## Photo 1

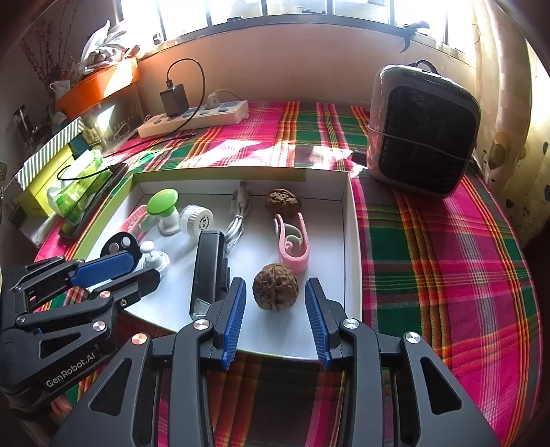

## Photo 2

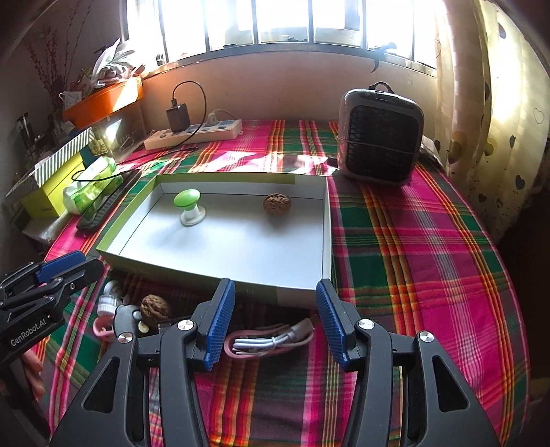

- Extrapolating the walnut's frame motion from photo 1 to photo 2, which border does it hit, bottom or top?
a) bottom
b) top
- b
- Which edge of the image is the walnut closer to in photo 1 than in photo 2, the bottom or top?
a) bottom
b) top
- a
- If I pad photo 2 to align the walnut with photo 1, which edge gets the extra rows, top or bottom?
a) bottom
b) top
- b
